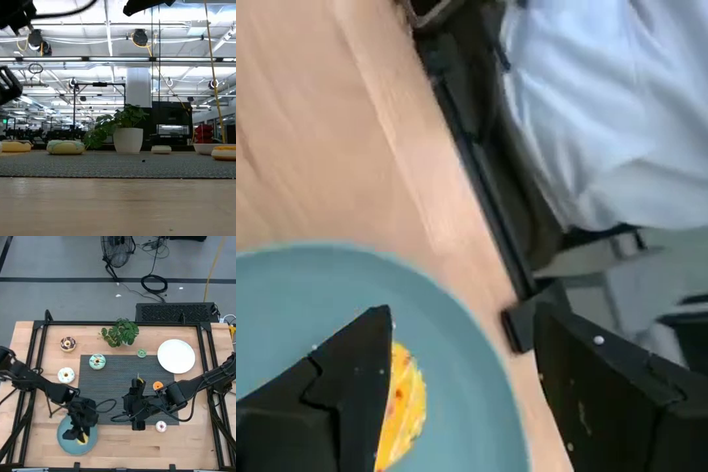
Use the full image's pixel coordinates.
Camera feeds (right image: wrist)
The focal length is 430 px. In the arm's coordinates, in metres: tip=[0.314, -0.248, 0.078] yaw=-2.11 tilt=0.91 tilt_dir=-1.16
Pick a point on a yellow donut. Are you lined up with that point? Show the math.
Yellow donut: at (407, 374)
Spot straight below the gripper: (329, 343)
Gap right in the image ≈ 0.029 m
Gap up in the image ≈ -0.011 m
Image right, in the arm's axes = (cos(yaw), sin(yaw)) = (cos(-2.11), sin(-2.11)) = (-0.513, -0.858)
Image up, in the arm's axes = (-sin(yaw), cos(yaw)) = (0.858, -0.513)
Move = gap right × image right + gap up × image up = 0.029 × (-0.513, -0.858) + (-0.011) × (0.858, -0.513) = (-0.024, -0.019) m
New position = tip + move = (0.314, -0.248) + (-0.024, -0.019) = (0.290, -0.267) m
Length of the move = √((-0.024)² + (-0.019)²) = 0.031 m
Lined up (within 0.02 m)? 0.031 ≥ 0.02, so no
